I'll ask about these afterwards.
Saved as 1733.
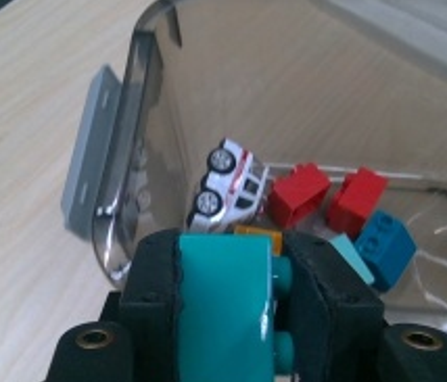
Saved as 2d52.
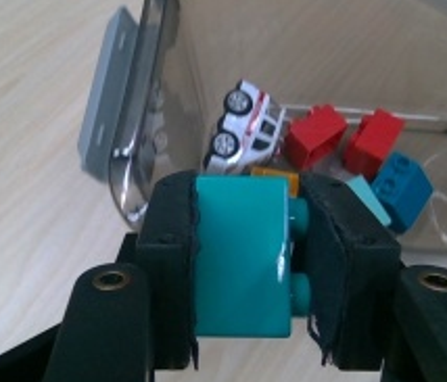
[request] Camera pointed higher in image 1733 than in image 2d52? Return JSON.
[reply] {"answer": "yes"}
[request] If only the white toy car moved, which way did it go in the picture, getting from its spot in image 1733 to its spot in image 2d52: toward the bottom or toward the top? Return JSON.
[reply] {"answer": "toward the top"}
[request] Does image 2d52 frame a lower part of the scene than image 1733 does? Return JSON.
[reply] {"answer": "yes"}
